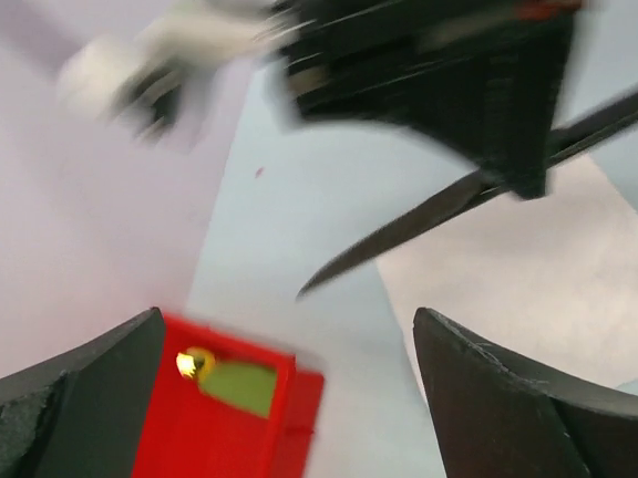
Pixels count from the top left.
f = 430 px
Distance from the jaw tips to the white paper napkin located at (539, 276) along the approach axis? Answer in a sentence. The forward distance from the fingertips along the approach axis to the white paper napkin is 12.6 cm.
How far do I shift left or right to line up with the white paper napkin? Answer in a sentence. Taken left-right from the claw, the white paper napkin is located 19.6 cm right.
